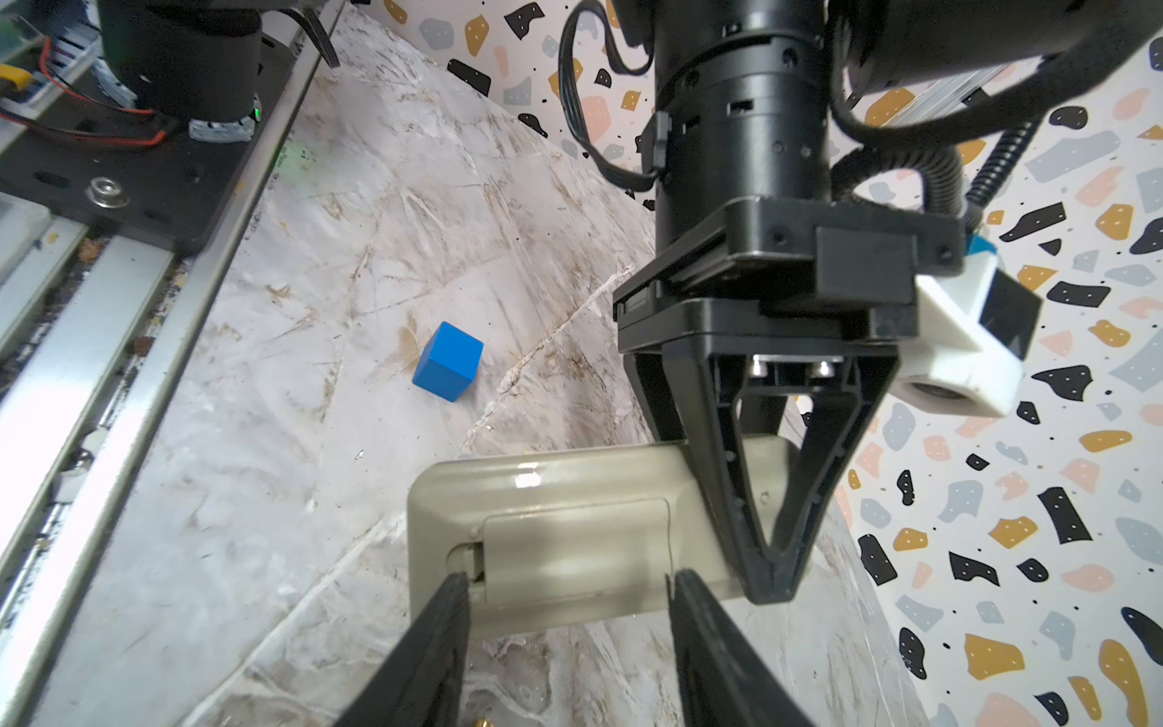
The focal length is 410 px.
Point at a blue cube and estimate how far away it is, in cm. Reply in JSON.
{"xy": [449, 362], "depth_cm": 24.5}
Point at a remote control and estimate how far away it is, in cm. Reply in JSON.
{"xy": [503, 485], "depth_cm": 12.1}
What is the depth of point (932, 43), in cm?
12.0
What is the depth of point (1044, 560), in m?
0.45
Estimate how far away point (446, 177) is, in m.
0.37
